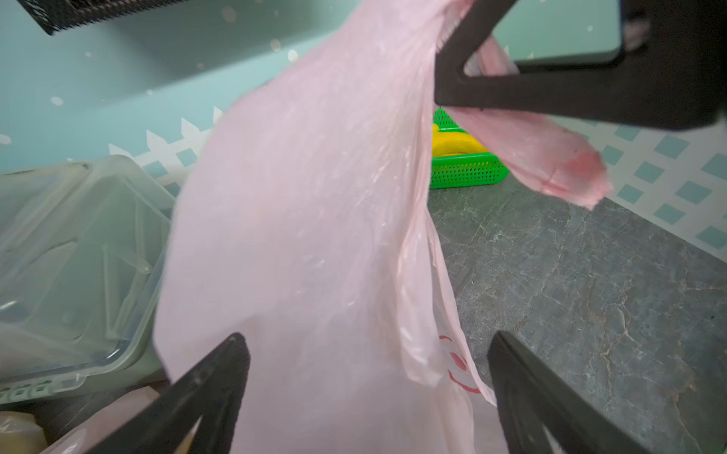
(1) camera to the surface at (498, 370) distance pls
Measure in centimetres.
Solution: 9.3 cm
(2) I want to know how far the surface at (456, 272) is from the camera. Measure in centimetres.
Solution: 40.3 cm
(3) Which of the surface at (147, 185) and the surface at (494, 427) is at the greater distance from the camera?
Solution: the surface at (147, 185)
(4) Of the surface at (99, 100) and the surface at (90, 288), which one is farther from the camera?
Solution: the surface at (99, 100)
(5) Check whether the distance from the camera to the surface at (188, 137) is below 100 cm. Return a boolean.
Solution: true
